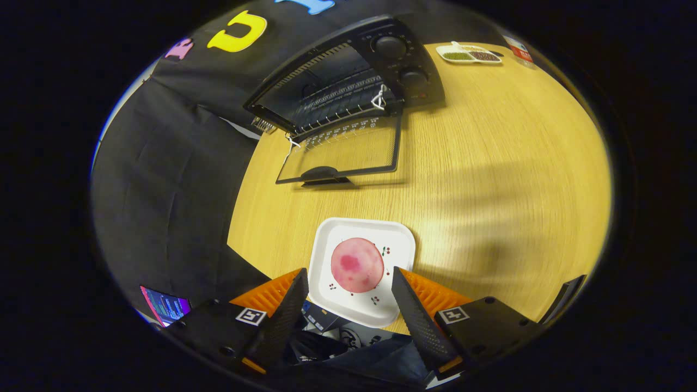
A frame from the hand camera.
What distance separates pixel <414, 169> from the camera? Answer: 0.223 m.
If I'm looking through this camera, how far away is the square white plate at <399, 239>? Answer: 0.201 m.
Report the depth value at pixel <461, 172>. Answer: 0.185 m.
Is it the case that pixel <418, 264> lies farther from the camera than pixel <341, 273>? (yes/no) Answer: No.
